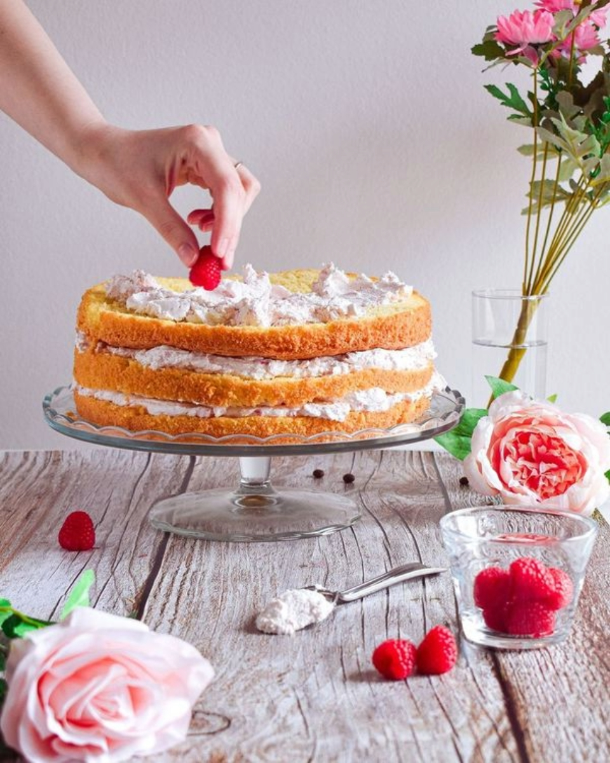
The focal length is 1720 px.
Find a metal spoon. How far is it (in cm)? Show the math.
Location: (378, 583)
Endpoints: (308, 589), (447, 568)
Size in pixels = sqrt((447 - 308)^2 + (589 - 568)^2) = 141 px
True size: about 7.9 cm
Distance from the camera = focal length * true size / size in pixels = 1720 * 7.9 / 141 = 96.4 cm
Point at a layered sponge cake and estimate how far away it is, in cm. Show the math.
Location: (254, 353)
Endpoints: (77, 356), (434, 353)
Size in pixels = sqrt((434 - 77)^2 + (356 - 353)^2) = 357 px
True size: about 22.2 cm
Distance from the camera = focal length * true size / size in pixels = 1720 * 22.2 / 357 = 107.0 cm
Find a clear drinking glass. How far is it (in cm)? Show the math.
Location: (506, 585)
Endpoints: (514, 648), (520, 507)
Size in pixels = sqrt((520 - 514)^2 + (648 - 507)^2) = 141 px
True size: about 7.4 cm
Distance from the camera = focal length * true size / size in pixels = 1720 * 7.4 / 141 = 90.3 cm
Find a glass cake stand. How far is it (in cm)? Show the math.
Location: (253, 484)
Endpoints: (49, 423), (451, 426)
Size in pixels = sqrt((451 - 49)^2 + (426 - 423)^2) = 402 px
True size: about 25.7 cm
Distance from the camera = focal length * true size / size in pixels = 1720 * 25.7 / 402 = 110.0 cm
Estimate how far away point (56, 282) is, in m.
1.53
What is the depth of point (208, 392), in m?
1.05
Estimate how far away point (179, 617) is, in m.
0.95
